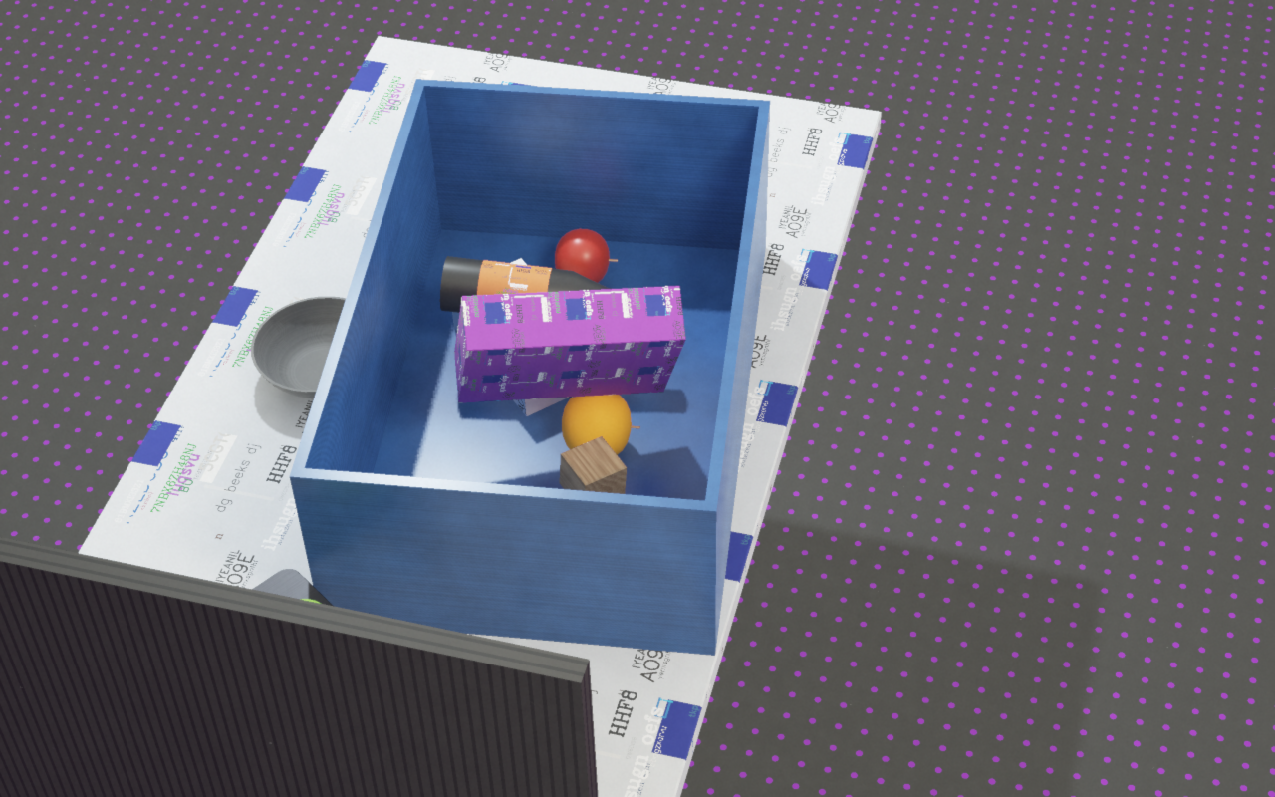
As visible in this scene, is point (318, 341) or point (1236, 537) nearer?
point (318, 341)

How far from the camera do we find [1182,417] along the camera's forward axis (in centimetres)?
323.9

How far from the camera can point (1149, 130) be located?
146.35 inches

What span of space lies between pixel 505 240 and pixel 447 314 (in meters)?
0.139

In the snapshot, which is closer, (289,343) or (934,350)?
(289,343)

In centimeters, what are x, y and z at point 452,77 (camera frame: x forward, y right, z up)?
(271.4, -24.0, 41.7)

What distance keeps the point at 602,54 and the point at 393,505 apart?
2086mm

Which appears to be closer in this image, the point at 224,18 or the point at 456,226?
the point at 456,226

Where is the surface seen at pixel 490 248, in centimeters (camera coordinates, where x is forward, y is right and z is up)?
(248.1, -17.4, 17.8)

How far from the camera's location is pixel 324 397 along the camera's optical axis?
2019mm

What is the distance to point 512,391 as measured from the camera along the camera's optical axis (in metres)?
2.161

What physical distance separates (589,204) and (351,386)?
1.507 feet

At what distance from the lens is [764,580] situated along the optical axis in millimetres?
3037

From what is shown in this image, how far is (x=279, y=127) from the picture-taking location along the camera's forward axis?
3778 millimetres

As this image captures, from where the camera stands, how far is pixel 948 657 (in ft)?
9.633

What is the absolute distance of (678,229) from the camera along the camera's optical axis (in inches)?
96.77

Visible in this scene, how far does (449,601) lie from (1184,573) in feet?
4.524
